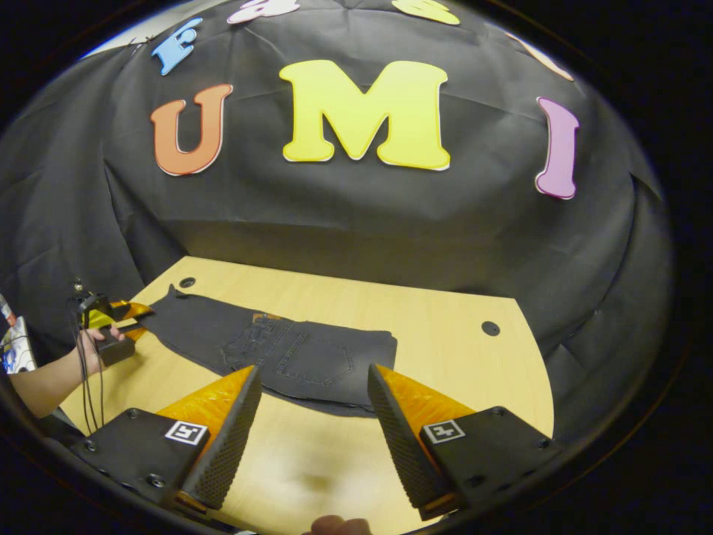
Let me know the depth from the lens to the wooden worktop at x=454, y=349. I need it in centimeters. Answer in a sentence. Looking through the camera, the wooden worktop at x=454, y=349 is about 46.6 cm away.
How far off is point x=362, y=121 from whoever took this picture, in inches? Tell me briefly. In camera coordinates, point x=362, y=121 has a depth of 16.3 in.
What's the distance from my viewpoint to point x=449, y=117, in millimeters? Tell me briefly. The camera is separated from point x=449, y=117 by 383 mm.
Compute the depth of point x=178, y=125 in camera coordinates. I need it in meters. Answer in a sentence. From where the picture was taken, point x=178, y=125 is about 0.395 m away.
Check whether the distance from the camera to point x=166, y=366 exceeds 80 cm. Nope
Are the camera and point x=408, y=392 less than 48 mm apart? Nope
